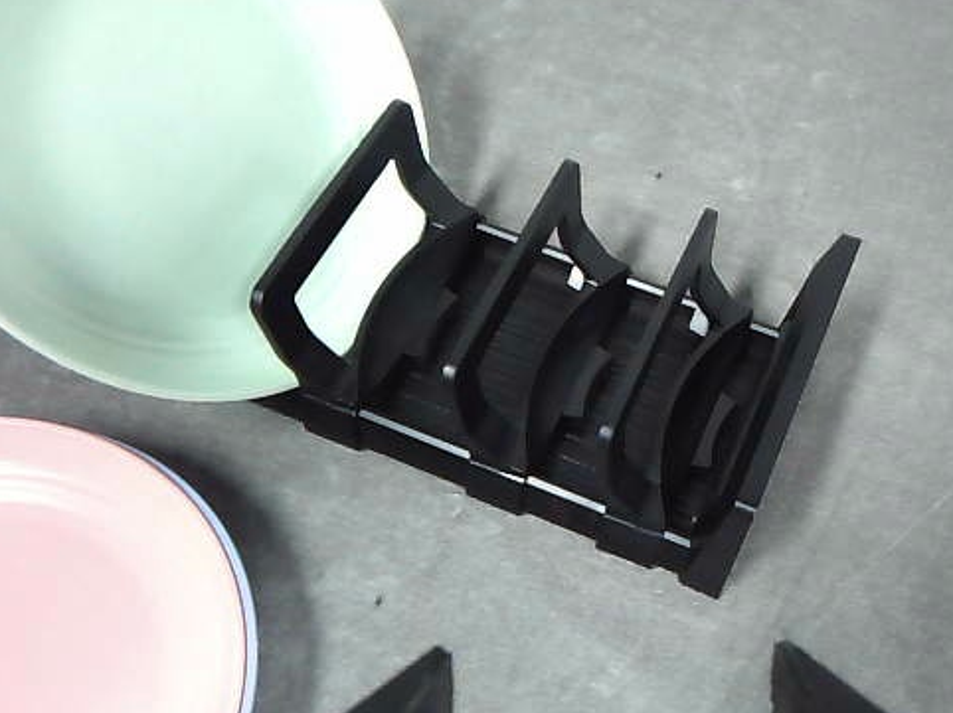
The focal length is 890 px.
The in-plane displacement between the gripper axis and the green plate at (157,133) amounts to 16 centimeters to the left and 7 centimeters up.
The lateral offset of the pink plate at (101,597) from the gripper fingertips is 18 centimeters to the left.
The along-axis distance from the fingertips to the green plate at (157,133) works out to 24 centimeters.
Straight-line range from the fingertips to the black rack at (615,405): 17 centimeters.
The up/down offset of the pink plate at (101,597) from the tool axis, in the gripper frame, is 9 centimeters down.
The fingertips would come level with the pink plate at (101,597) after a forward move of 17 centimeters.
